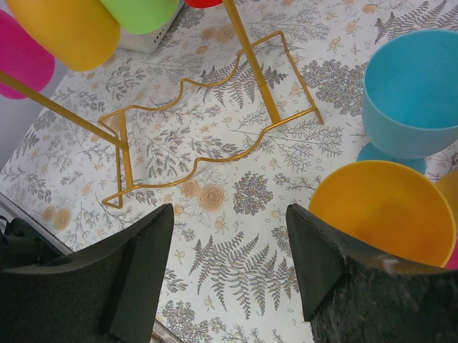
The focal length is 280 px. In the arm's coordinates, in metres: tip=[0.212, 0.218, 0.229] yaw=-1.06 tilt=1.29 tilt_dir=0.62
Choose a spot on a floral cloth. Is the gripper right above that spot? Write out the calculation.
Floral cloth: pixel (230, 287)
Spot straight below the gripper: (296, 255)
Offset right in the picture ~ -0.087 m
Offset up in the picture ~ -0.037 m
Picture right, in the arm's axes = (cos(yaw), sin(yaw)) = (cos(-1.06), sin(-1.06)) = (0.489, -0.872)
Picture up, in the arm's axes = (-sin(yaw), cos(yaw)) = (0.872, 0.489)
Move = offset right * picture right + offset up * picture up = -0.087 * (0.489, -0.872) + (-0.037) * (0.872, 0.489) = (-0.075, 0.058) m
New position = tip + move = (0.212, 0.218) + (-0.075, 0.058) = (0.137, 0.276) m
Distance to move = sqrt((-0.075)**2 + 0.058**2) = 0.095 m
Lined up (within 0.02 m)? 0.095 >= 0.02, so no
